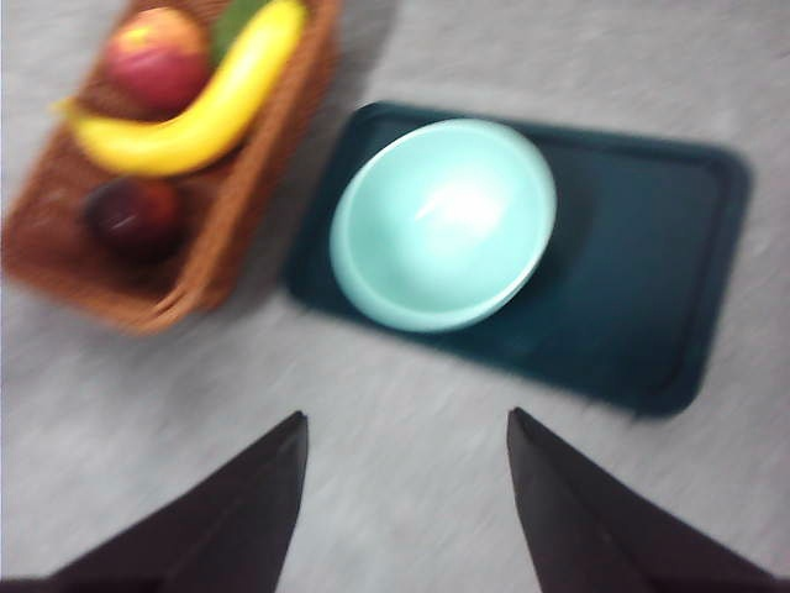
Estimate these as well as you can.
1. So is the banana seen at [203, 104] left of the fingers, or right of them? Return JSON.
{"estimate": "left"}
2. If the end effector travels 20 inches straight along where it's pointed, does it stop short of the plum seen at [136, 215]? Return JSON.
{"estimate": false}
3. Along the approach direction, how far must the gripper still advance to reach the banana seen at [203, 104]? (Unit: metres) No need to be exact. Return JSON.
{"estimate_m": 0.32}
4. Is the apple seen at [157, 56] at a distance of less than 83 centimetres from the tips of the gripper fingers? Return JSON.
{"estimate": true}
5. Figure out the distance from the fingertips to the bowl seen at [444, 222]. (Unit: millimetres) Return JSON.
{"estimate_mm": 249}
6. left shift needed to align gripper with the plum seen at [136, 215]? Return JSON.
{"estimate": true}
